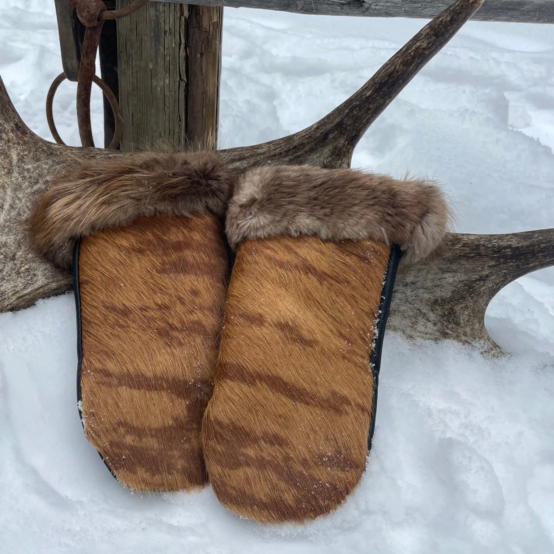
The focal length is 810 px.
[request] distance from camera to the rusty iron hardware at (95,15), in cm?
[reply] 68.9 cm, roughly.
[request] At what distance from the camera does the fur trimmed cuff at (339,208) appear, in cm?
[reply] It's about 61.4 cm away.
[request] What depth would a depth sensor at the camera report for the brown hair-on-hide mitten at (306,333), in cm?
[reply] I'd estimate 59.4 cm.
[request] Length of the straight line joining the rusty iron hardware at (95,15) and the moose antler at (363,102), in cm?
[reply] Around 24.0 cm.
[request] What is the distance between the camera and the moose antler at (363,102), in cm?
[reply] 67.1 cm.
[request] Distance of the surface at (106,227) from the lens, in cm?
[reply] I'd say 63.5 cm.
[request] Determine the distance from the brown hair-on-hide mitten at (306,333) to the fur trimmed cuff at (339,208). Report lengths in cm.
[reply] Approximately 9.9 cm.
